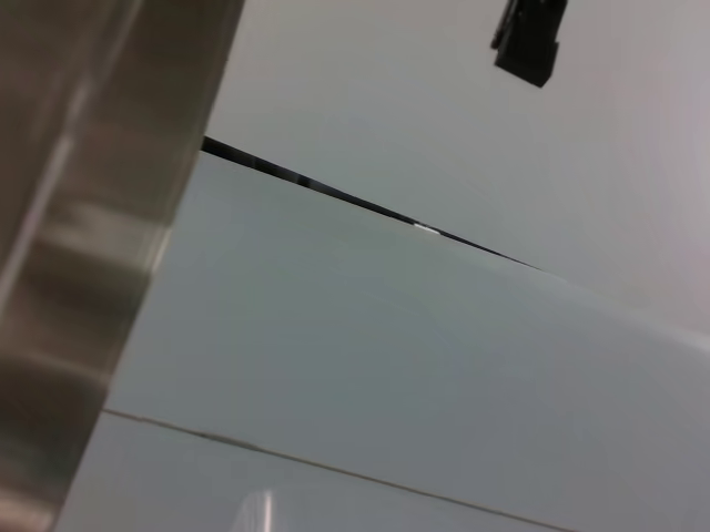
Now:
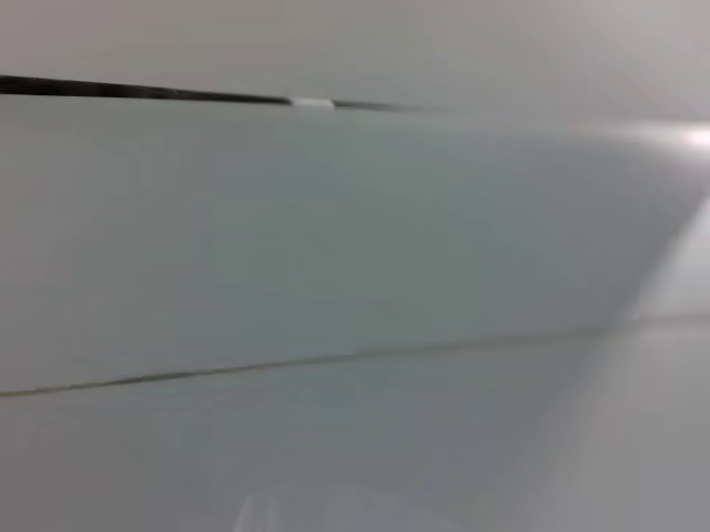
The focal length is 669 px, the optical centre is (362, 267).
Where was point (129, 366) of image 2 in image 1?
[211, 421]
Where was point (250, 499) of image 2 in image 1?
out of view
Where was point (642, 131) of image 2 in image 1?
out of view
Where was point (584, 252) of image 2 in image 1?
[673, 478]
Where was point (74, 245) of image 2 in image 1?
[203, 293]
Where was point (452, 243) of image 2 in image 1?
[543, 418]
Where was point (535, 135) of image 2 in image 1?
[650, 344]
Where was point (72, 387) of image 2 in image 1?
[156, 422]
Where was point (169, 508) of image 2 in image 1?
out of view
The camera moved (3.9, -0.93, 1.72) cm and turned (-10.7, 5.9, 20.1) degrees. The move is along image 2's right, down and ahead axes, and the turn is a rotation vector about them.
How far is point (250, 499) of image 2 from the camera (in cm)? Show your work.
In image 1: out of view, so can't triangulate
Depth by eye ≈ 47.5 cm
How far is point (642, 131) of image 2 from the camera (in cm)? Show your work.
In image 1: out of view, so can't triangulate
Depth by eye ≈ 91.9 cm
